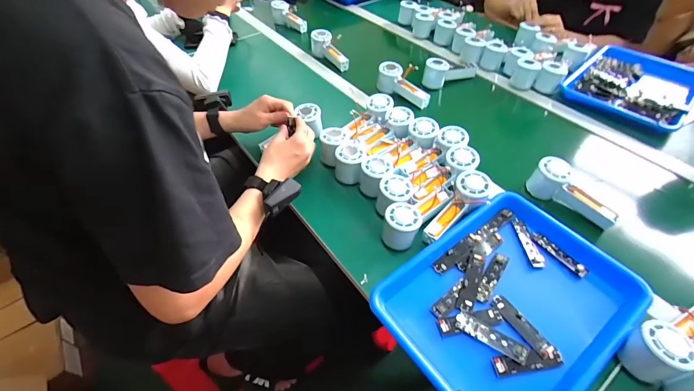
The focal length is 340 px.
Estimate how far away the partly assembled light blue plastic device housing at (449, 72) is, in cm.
89.1
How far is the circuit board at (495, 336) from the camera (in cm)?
45.8
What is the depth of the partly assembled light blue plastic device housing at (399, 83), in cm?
84.4
